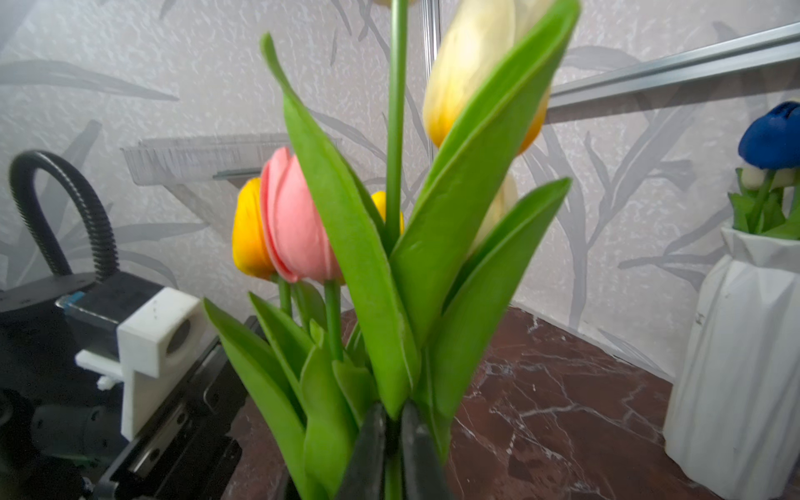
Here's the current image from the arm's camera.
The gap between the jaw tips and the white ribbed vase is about 365 millimetres.
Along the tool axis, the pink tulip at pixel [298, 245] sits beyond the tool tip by 21 millimetres.
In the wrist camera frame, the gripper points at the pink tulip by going up.
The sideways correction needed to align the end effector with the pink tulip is 28 millimetres left.
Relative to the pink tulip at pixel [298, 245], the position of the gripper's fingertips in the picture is lower.
